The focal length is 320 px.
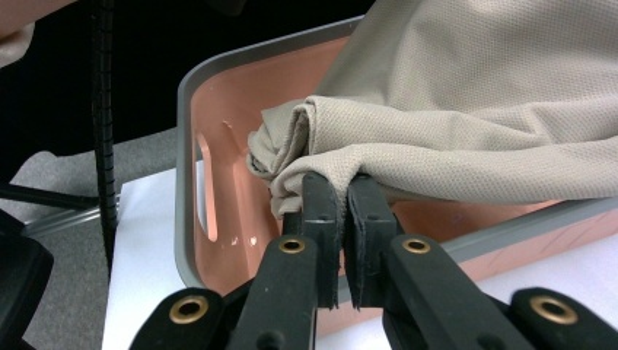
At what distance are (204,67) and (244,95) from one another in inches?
1.48

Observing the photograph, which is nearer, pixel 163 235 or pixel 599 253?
pixel 599 253

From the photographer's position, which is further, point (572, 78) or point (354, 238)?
point (572, 78)

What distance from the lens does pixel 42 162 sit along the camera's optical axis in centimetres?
140.0

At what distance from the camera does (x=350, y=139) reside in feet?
0.374

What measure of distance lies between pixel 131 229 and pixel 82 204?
43.39 inches

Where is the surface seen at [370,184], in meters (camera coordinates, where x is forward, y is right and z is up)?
(0.095, 0.019, -0.003)

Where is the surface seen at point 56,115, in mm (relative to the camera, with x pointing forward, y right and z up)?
(1127, -905, 210)

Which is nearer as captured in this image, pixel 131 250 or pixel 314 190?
pixel 314 190

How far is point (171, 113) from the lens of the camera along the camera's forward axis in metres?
1.225

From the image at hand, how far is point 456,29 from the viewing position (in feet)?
0.418

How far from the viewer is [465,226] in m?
0.202

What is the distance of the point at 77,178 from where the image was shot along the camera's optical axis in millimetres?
1299

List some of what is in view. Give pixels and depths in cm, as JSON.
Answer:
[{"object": "cloth", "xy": [467, 102], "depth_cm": 13.1}]

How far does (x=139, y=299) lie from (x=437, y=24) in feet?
0.801

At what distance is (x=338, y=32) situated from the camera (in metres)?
0.243

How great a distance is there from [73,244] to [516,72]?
134.1 cm

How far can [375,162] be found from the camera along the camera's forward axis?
9.8cm
